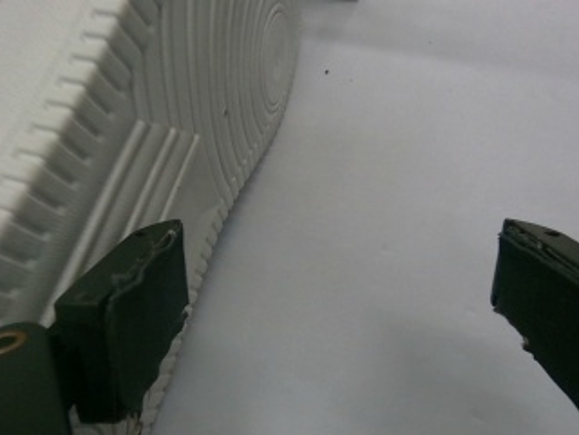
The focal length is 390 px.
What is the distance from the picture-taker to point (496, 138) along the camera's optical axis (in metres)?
0.168

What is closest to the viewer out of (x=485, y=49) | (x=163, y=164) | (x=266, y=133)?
(x=163, y=164)

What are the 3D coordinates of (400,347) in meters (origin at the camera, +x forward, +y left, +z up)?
(0.131, -0.038, -0.044)

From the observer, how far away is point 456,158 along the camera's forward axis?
165mm

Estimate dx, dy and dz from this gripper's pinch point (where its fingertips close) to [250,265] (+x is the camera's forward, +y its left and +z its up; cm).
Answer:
(4.0, 2.8, -1.2)

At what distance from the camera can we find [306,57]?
20.6 centimetres

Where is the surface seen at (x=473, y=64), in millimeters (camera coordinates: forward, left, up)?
(191, -91, 76)

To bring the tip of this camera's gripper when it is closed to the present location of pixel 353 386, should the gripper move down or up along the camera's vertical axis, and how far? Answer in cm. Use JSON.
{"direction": "down", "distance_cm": 4.9}

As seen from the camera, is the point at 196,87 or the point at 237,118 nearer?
the point at 196,87

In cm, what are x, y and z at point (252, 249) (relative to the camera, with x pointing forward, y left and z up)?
(15.5, 1.4, -1.2)

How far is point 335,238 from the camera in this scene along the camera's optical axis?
0.153 meters

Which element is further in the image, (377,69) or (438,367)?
(377,69)

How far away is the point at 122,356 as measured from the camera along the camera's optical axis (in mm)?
63

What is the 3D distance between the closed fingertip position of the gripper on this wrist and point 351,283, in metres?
0.038

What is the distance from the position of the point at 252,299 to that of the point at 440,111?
4.71 inches

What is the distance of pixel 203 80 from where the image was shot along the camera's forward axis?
109mm

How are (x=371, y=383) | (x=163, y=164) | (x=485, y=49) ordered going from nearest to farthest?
(x=163, y=164)
(x=371, y=383)
(x=485, y=49)

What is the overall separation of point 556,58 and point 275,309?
0.181m

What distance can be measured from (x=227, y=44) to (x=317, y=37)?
0.362 ft

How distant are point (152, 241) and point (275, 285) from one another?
0.075 metres

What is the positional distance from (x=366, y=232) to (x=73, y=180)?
10.5cm

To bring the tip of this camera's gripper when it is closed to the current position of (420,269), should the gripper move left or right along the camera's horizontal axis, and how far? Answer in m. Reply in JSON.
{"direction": "right", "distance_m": 0.035}

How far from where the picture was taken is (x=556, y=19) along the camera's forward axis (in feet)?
0.658

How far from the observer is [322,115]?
18.5 cm

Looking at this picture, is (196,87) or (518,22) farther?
(518,22)

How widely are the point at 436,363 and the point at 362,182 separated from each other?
75 millimetres

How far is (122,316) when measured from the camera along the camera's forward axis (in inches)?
2.48
